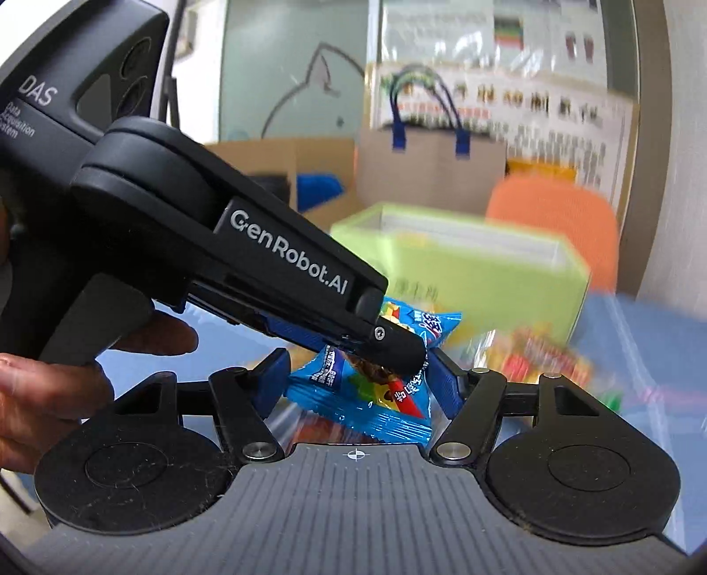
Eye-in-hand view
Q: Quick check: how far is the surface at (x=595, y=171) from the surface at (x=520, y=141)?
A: Roughly 0.280m
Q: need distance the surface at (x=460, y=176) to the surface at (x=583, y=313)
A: Roughly 0.566m
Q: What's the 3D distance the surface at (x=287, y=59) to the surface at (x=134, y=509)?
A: Roughly 1.557m
